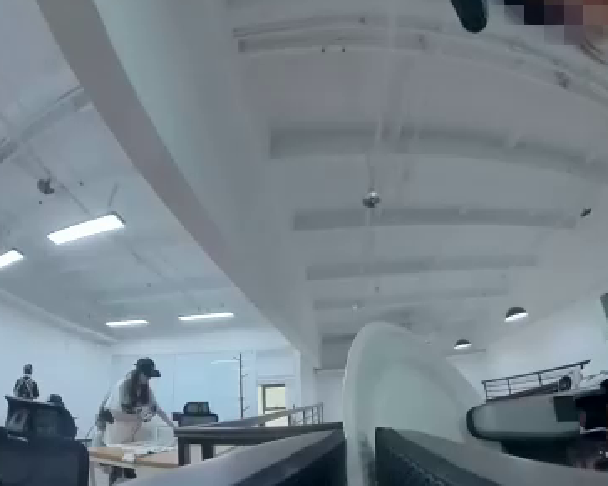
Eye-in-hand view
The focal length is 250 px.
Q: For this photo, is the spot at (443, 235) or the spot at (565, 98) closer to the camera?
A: the spot at (565, 98)
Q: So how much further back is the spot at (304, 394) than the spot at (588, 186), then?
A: 277 centimetres
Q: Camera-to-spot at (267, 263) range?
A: 297 centimetres
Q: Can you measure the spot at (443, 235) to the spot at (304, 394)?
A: 505 centimetres
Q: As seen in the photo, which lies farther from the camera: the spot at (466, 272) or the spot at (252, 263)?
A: the spot at (466, 272)
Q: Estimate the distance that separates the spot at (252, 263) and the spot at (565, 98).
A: 412 centimetres
